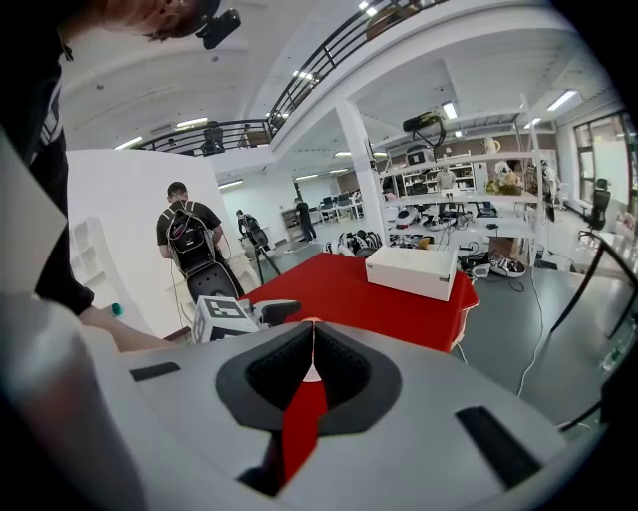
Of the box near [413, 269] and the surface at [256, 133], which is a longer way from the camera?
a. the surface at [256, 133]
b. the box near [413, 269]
a. the surface at [256, 133]
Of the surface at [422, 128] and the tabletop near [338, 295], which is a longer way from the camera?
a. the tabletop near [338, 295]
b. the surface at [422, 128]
b. the surface at [422, 128]
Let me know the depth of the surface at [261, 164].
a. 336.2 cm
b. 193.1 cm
a. 336.2 cm
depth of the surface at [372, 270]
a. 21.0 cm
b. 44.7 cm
b. 44.7 cm
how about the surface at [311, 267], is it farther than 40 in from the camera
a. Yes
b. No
b. No
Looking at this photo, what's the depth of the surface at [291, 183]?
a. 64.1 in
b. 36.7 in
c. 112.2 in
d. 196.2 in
d. 196.2 in
